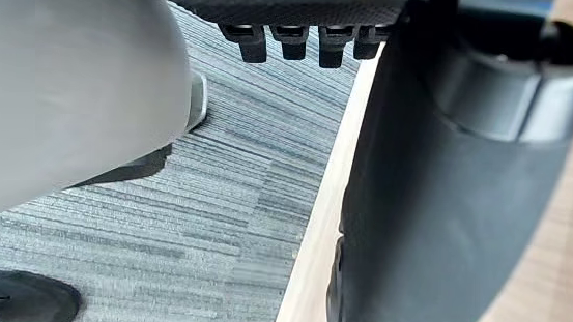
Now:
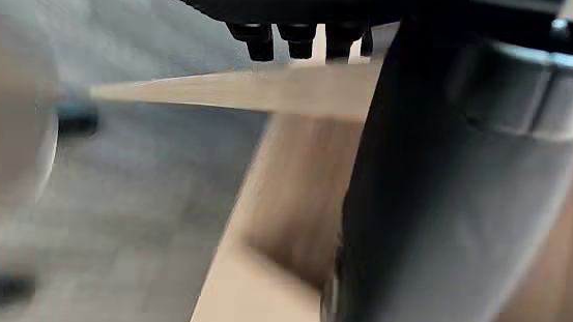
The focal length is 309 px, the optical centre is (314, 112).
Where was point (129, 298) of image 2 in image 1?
[226, 281]
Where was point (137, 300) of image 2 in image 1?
[235, 284]
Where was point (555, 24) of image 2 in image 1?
on the gripper
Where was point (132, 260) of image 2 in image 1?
[225, 236]
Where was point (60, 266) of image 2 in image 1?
[151, 240]
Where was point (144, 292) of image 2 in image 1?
[242, 275]
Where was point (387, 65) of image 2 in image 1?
on the gripper
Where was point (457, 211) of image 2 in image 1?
on the gripper
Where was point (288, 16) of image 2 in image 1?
on the gripper
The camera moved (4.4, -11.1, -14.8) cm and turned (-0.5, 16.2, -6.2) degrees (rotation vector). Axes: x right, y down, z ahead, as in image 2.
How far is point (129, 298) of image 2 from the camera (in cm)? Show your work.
In image 1: (226, 281)
Lens distortion: small
Corrected for the turn = (226, 281) rotated by (0.5, -16.2, 6.2) degrees = (100, 285)
Disparity in x = 100 − 129 = -29 px
Pixels from centre = 100 − 314 = -214 px
Depth = (focal length × move right − pixels from centre × move ahead) / disparity = (309 × 4.4 − (-214) × (-14.8)) / (-29) = (1359.6 − 3167.2) / (-29) = -1807.6 / (-29) = 62.3 cm
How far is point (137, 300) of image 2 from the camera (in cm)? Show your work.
In image 1: (235, 284)
Lens distortion: small
Corrected for the turn = (235, 284) rotated by (0.5, -16.2, 6.2) degrees = (111, 287)
Disparity in x = 111 − 137 = -26 px
Pixels from centre = 111 − 314 = -203 px
Depth = (focal length × move right − pixels from centre × move ahead) / disparity = (309 × 4.4 − (-203) × (-14.8)) / (-26) = (1359.6 − 3004.4) / (-26) = -1644.8 / (-26) = 63.3 cm
